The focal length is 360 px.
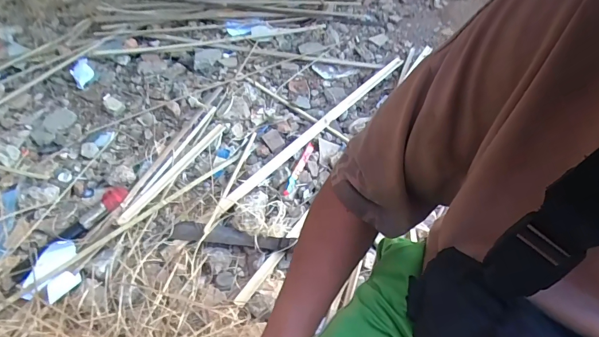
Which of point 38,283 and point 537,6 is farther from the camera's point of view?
point 38,283

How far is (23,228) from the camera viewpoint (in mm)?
908

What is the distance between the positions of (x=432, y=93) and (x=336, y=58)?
0.993m

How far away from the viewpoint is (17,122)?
1.195m

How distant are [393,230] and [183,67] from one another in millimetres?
1103

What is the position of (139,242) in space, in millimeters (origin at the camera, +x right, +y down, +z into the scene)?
(-387, 179, 865)

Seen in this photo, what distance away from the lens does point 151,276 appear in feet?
2.628

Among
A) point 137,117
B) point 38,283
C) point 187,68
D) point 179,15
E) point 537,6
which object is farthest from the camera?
point 179,15

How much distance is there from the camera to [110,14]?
5.128 feet

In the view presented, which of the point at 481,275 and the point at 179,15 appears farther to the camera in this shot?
the point at 179,15

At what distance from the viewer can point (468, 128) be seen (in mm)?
263

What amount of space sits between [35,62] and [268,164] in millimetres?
1109

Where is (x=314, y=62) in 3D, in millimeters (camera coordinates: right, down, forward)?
(51, -359, 1208)

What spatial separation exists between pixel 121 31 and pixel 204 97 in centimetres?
66.6

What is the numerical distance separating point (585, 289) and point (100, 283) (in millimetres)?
866

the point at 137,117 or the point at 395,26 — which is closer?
the point at 137,117

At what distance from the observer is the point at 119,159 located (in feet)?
3.425

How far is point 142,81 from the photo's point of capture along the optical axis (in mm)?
1262

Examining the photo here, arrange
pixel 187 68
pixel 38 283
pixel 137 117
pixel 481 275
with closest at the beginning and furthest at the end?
pixel 481 275 < pixel 38 283 < pixel 137 117 < pixel 187 68

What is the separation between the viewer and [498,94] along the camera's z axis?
231 mm

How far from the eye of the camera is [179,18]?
155.1 cm

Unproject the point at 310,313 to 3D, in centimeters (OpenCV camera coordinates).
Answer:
(1.2, 15.8, 38.9)

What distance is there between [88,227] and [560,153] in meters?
0.981
